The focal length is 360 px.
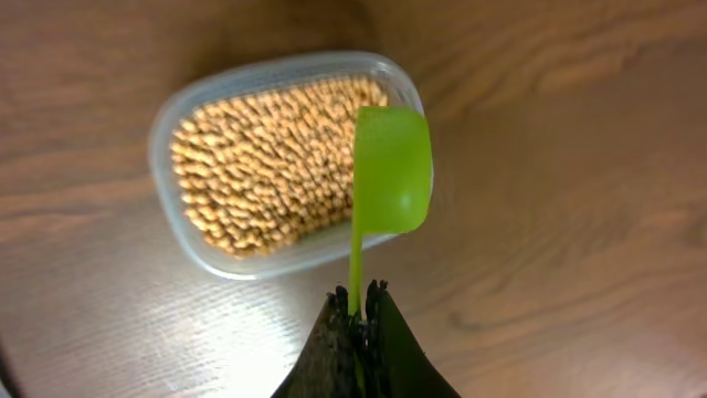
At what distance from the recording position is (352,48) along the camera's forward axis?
0.908 feet

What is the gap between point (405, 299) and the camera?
0.327m

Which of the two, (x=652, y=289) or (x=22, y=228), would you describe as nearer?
(x=22, y=228)

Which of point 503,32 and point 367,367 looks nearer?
point 367,367

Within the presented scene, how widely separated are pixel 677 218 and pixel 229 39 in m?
0.502

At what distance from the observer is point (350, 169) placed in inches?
9.83

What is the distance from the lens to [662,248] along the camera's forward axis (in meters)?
0.405

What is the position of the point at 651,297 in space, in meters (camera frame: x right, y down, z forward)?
(0.352, 0.118, 0.415)

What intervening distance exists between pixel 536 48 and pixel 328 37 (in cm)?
19.0

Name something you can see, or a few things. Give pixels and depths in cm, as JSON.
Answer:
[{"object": "green scoop", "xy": [389, 166], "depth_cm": 10.7}]

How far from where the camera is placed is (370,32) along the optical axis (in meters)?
0.279

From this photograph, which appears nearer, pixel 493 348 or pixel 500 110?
pixel 500 110

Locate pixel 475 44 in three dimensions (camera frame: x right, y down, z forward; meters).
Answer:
(0.107, -0.130, 0.303)

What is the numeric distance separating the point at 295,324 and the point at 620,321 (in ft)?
1.225

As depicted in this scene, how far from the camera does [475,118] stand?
0.315m

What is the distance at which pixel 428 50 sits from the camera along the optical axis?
293 millimetres

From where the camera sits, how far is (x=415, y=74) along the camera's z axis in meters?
0.294

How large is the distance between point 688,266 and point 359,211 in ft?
1.690
